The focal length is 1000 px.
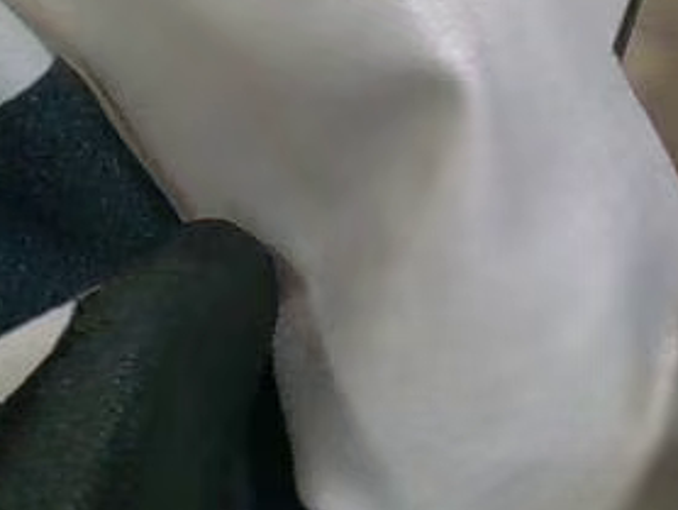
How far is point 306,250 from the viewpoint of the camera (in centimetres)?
10.6

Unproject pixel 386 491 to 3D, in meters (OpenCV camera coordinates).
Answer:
(0.005, 0.023, 0.099)

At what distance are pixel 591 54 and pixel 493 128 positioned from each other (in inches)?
0.92

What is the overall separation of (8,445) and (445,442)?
4.4 cm

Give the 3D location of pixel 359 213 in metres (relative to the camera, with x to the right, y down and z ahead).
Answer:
(0.002, -0.004, 0.101)

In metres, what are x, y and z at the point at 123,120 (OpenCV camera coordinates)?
(-0.024, -0.015, 0.115)

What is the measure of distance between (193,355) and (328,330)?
0.065ft

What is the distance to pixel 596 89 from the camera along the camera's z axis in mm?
104

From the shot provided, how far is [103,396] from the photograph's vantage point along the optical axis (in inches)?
2.81

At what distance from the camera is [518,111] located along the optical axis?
0.094 m

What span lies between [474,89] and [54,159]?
0.048 m

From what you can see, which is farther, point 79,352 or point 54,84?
point 54,84

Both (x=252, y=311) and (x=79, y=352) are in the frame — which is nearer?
(x=79, y=352)

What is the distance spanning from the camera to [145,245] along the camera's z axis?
0.114 meters

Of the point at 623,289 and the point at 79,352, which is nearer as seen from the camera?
the point at 79,352

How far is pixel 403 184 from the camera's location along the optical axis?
97mm

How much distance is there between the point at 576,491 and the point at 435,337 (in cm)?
2.2

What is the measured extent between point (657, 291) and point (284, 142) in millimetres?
43

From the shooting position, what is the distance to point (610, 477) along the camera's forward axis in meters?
0.100

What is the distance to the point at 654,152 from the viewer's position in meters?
0.113

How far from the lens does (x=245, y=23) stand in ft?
0.326
